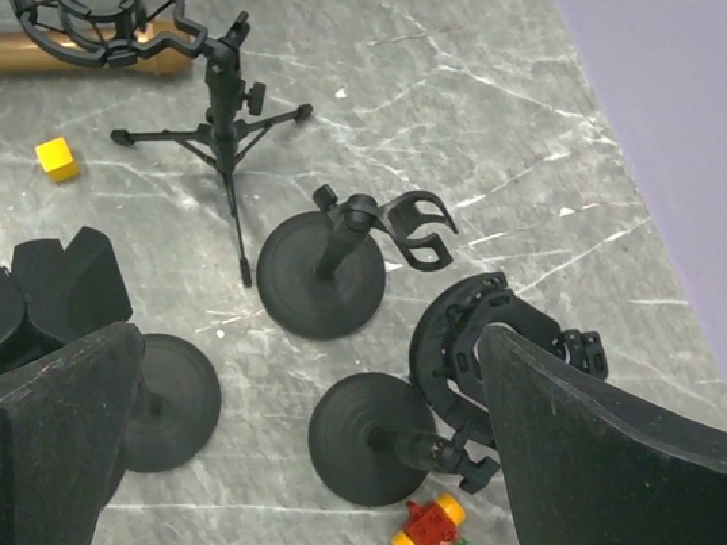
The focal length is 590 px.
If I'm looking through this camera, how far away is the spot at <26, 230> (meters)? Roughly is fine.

0.48 meters

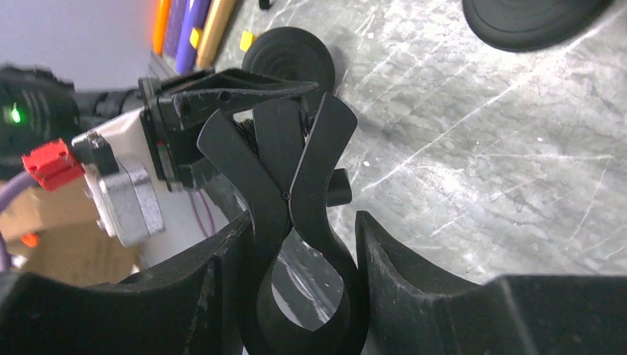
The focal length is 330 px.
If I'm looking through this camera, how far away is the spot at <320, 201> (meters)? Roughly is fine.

0.12 meters

